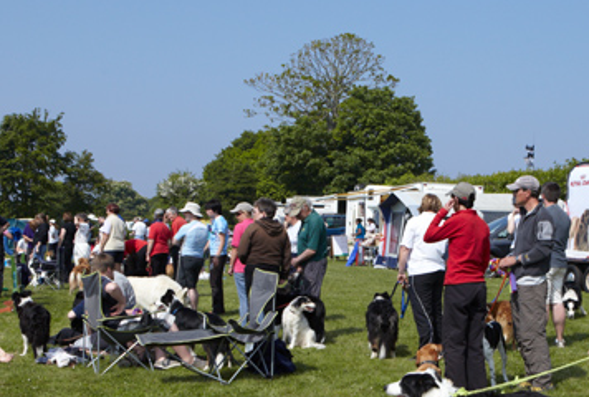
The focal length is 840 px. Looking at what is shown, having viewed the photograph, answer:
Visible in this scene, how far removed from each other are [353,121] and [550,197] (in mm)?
48367

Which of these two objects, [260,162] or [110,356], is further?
[260,162]

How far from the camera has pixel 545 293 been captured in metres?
7.12

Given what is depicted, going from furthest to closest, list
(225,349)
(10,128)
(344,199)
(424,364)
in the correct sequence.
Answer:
1. (10,128)
2. (344,199)
3. (225,349)
4. (424,364)

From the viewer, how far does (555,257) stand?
8.02 m

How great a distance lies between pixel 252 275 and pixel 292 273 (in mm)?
696

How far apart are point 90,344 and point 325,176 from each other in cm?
4668

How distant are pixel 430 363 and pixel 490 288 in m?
11.5

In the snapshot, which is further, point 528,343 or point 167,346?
point 167,346

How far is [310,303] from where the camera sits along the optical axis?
9980 mm

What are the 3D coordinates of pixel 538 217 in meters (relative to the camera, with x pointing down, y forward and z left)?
(0.16, 7.02, -2.08)

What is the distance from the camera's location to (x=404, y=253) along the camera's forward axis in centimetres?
882

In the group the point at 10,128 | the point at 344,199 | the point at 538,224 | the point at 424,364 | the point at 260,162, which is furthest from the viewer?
the point at 260,162

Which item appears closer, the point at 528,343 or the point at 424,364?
the point at 424,364

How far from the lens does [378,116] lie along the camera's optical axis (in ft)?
181

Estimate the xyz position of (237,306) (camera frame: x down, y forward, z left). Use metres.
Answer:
(1.86, 14.50, 0.96)

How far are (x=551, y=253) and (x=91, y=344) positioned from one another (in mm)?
5047

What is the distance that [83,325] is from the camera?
32.0 feet

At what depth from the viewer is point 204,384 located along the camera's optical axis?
8.20 metres

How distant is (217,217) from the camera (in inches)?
495

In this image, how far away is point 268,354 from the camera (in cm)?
854

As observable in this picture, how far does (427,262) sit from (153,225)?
25.8ft

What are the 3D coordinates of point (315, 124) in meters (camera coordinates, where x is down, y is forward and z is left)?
(-4.79, 56.82, -1.47)
